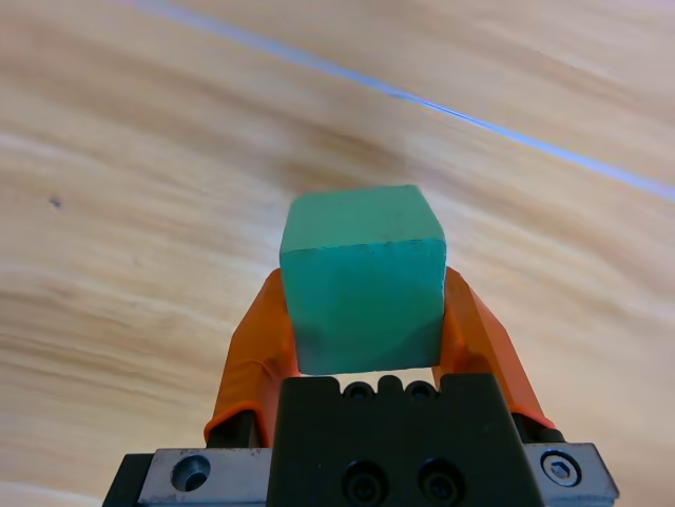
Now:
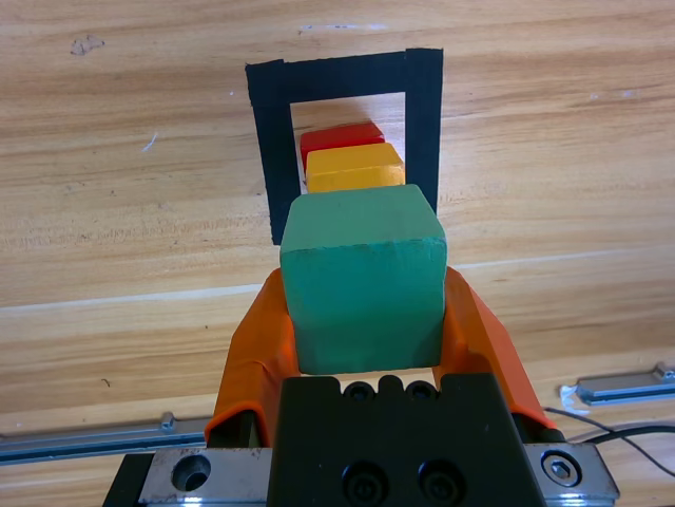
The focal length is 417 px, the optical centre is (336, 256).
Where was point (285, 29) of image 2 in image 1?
hidden
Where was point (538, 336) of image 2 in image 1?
out of view
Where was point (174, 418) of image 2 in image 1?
out of view
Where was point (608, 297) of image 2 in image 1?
out of view
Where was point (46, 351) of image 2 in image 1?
out of view
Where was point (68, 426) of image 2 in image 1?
out of view
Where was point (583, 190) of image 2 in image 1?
out of view
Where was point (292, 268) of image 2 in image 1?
moved
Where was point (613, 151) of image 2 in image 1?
out of view
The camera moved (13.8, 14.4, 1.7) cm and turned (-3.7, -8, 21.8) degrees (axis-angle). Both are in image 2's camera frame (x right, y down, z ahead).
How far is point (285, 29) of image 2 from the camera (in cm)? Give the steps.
Match in image 1: hidden, so can't triangulate
Depth by eye ≈ 20.5 cm
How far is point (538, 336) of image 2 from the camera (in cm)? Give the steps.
Match in image 1: out of view, so can't triangulate
Depth by eye ≈ 30.6 cm
